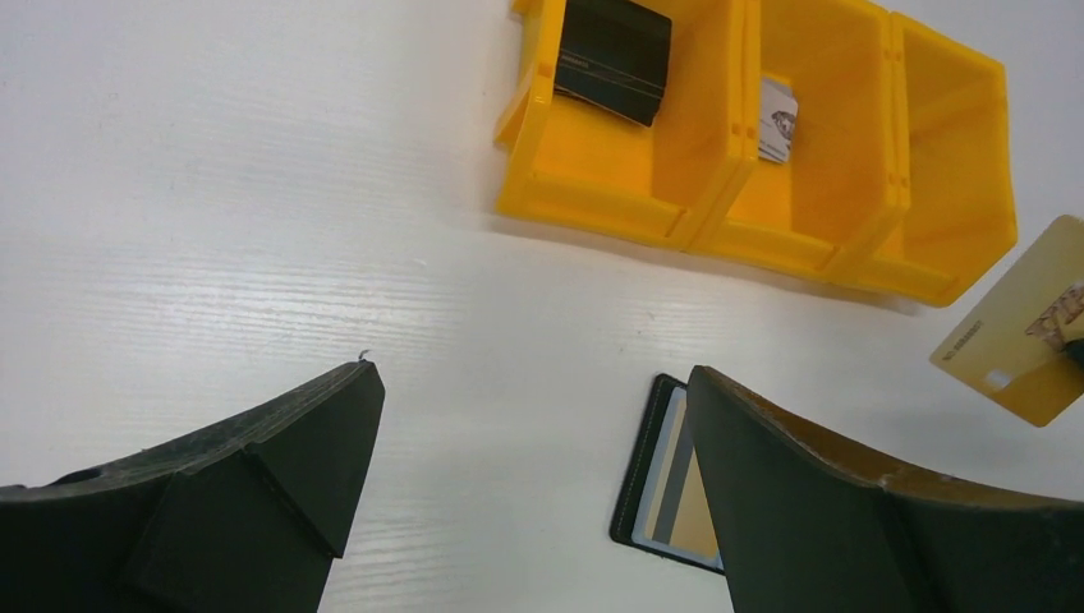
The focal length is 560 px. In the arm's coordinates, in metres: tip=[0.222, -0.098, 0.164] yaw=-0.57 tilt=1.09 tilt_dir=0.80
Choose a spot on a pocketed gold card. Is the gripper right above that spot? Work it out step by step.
Pocketed gold card: pixel (1002, 351)
Where the gripper would land: (436, 387)
Error right in the image ≈ 0.239 m
Error up in the image ≈ 0.017 m
Image right, in the arm's axes = (cos(yaw), sin(yaw)) = (cos(-0.57), sin(-0.57)) = (0.842, -0.540)
Image up, in the arm's axes = (-sin(yaw), cos(yaw)) = (0.540, 0.842)
Move = error right · image right + error up · image up = 0.239 · (0.842, -0.540) + 0.017 · (0.540, 0.842) = (0.210, -0.115) m
New position = tip + move = (0.222, -0.098) + (0.210, -0.115) = (0.432, -0.213) m
Length of the move = √(0.210² + (-0.115)²) = 0.239 m
Lined up (within 0.02 m)? 0.239 ≥ 0.02, so no
